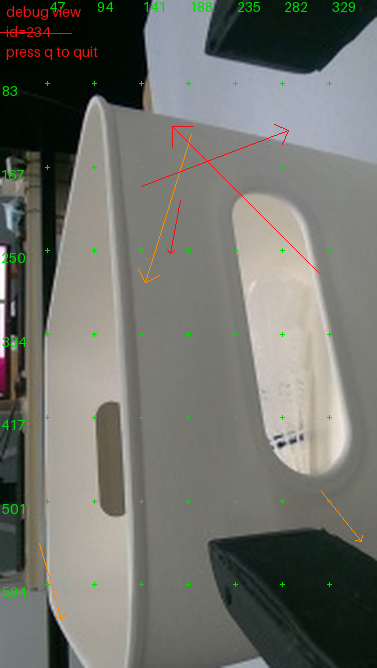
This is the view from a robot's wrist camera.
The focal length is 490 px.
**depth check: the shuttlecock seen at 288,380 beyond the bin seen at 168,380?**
Yep.

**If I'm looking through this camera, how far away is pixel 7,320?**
Close to 184.8 cm.

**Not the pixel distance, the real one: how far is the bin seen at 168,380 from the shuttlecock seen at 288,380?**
Around 19.0 cm, point to point.

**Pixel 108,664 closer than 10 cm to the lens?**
Nope.

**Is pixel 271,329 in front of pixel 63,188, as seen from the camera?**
Yep.

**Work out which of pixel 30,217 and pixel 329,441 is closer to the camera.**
It's pixel 329,441.

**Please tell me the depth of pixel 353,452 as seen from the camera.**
About 13.2 cm from the camera.

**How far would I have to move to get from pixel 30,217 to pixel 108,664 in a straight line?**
Around 160.5 cm.

